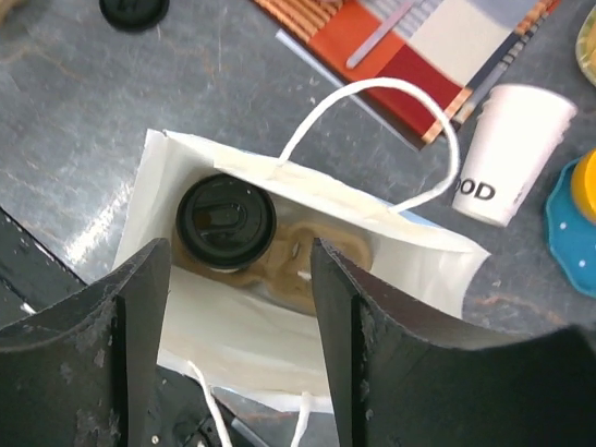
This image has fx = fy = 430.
Input: Let me know the length of the cup at 524,119.
A) 0.151 metres
B) 0.078 metres
C) 0.041 metres
Output: A
Input: I want to know how far the cup at 524,119 is from the camera.
A) 0.448 metres
B) 0.221 metres
C) 0.909 metres
Output: A
Input: Estimate the true distance between the cup at 524,119 and the paper bag at 258,349.
A) 0.204 metres
B) 0.113 metres
C) 0.366 metres
Output: C
Input: How far does the camera sit from the paper bag at 258,349?
A) 0.191 metres
B) 0.335 metres
Output: B
